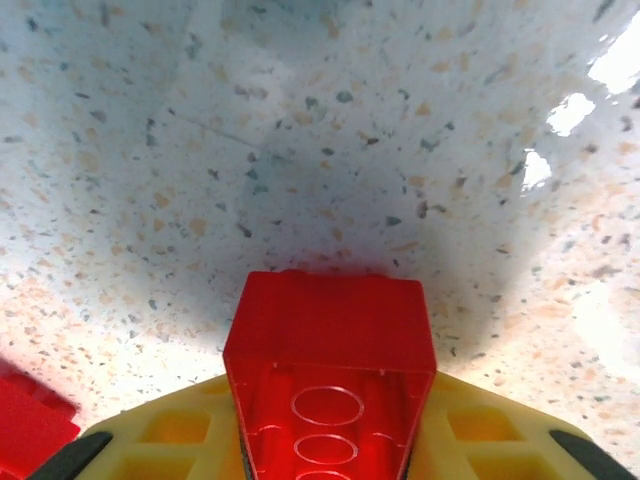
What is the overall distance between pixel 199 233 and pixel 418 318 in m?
0.05

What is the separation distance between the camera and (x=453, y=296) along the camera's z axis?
0.267ft

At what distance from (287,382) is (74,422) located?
121mm

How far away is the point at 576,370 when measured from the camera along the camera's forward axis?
0.290 feet

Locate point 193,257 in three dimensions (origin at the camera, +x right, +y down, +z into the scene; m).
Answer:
(-0.028, 0.003, 0.086)

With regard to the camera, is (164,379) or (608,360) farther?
(164,379)

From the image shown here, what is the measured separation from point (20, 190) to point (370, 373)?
0.08 metres

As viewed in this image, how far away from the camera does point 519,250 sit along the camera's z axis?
73 mm

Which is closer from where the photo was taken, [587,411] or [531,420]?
[531,420]

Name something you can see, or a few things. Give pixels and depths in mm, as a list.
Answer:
- small red brick (330, 360): 61 mm

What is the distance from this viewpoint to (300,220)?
0.08 meters

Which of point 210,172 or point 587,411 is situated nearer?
point 210,172

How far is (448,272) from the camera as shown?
7.8 cm

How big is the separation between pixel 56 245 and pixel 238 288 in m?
0.04

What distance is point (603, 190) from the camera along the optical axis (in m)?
0.06

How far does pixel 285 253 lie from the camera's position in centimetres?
8.1

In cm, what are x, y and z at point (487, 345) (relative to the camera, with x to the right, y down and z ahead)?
(3.7, 2.3, 8.8)

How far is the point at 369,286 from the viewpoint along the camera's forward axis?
0.244ft
